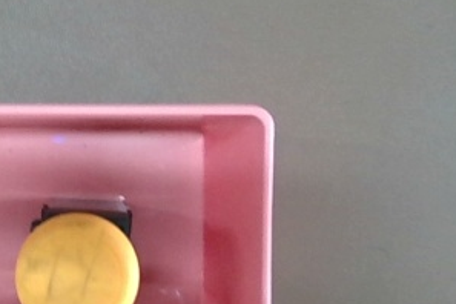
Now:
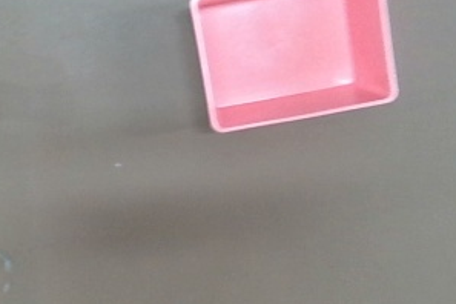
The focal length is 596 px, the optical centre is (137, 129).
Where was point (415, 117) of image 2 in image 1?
out of view
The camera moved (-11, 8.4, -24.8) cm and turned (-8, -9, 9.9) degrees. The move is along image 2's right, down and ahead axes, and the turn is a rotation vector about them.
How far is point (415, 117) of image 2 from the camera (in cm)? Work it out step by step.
Same point in image 1: out of view, so can't triangulate
Depth by eye ≈ 52.5 cm
